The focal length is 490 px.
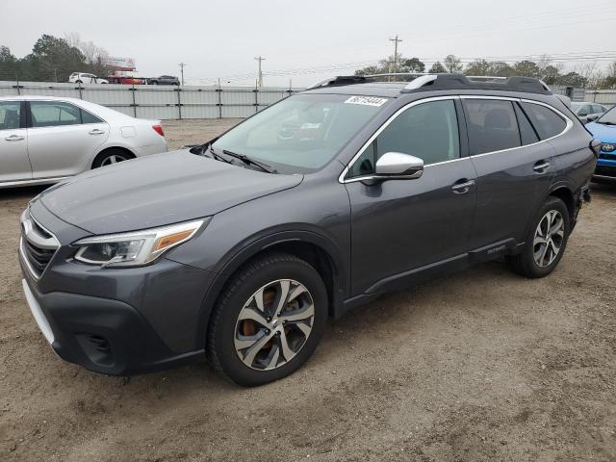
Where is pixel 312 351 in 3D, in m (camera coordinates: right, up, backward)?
(0.03, -0.75, -3.04)

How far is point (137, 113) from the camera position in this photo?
86.7ft

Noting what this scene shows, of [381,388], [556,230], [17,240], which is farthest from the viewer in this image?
[17,240]

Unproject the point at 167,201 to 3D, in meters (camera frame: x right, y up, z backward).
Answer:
(-0.75, 0.16, -2.62)

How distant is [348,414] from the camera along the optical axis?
105 inches

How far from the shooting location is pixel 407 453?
2.39 meters

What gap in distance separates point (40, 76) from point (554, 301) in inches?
2363

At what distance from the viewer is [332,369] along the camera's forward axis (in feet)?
10.1

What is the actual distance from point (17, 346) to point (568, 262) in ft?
16.5

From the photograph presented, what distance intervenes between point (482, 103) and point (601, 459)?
262 centimetres

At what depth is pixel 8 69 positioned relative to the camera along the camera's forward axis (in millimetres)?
50438

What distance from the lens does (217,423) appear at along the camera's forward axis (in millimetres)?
2584

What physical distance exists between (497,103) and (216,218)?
2.71m

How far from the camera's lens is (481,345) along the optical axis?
11.2 ft

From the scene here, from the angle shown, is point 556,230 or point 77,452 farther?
point 556,230

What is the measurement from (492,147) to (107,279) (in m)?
3.00

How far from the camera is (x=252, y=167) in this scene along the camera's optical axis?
3182 millimetres

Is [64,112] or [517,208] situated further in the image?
[64,112]

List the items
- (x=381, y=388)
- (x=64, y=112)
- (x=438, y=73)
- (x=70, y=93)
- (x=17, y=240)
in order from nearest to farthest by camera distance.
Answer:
(x=381, y=388), (x=438, y=73), (x=17, y=240), (x=64, y=112), (x=70, y=93)

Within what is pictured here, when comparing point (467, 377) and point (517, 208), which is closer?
point (467, 377)

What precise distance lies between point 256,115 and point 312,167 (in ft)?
4.84

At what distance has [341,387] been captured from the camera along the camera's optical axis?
2900 millimetres

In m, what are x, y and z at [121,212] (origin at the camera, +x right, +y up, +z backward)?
(-0.96, 0.10, -2.53)
